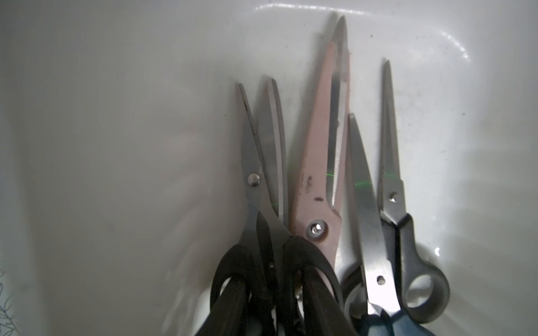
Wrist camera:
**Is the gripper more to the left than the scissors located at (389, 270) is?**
yes

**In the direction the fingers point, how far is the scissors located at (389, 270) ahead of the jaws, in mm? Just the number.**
5

